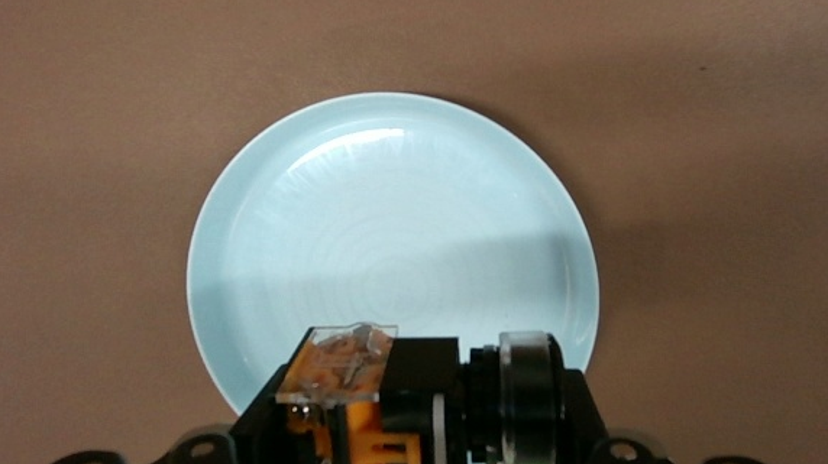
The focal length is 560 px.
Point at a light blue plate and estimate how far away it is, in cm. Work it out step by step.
Position in the image: (400, 211)
Endpoints: (188, 266), (580, 217)
Size in pixels = √((580 − 188)² + (266 − 217)²) = 395 px
Actual size ≈ 17.6 cm
Distance from the camera = focal length × actual size / size in pixels = 560 × 17.6 / 395 = 25.0 cm
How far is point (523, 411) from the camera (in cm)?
12.7
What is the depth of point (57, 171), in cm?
26.8
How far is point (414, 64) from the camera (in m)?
0.250
